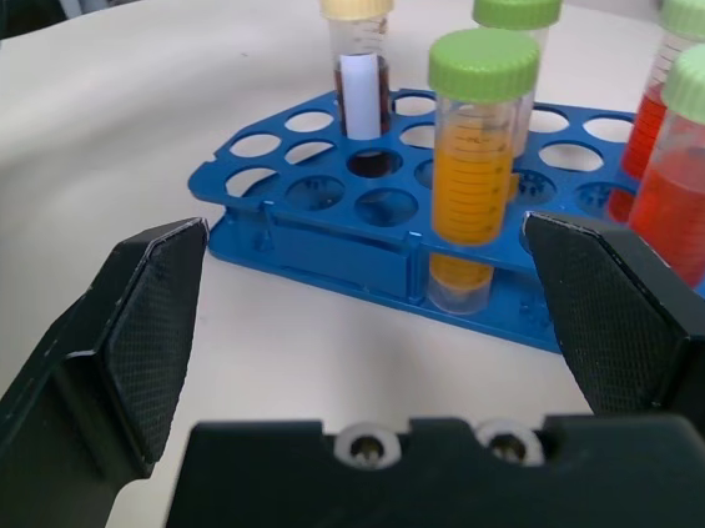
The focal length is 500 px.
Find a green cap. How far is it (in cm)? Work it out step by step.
Pixel: (513, 1)
Opposite edges: (474, 3), (560, 3)
Size in pixels = 560 - 474 = 86 px
True size ≈ 3.2 cm
Distance = focal length * true size / size in pixels = 500 * 3.2 / 86 = 18.6 cm
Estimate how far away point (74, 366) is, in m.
0.060
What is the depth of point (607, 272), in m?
0.075
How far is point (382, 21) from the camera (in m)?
0.220
